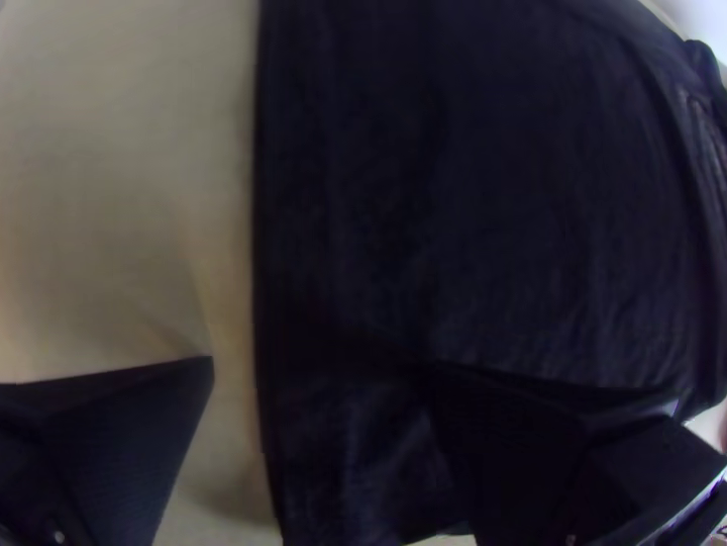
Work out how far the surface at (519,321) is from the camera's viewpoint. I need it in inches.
About 4.6 inches.
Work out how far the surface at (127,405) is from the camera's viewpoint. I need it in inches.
About 2.2 inches.
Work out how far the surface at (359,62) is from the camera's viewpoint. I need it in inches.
About 4.4 inches.
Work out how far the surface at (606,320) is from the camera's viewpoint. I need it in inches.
About 5.1 inches.
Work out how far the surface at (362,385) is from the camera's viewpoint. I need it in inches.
About 4.0 inches.
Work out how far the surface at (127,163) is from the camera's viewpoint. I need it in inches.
About 4.1 inches.
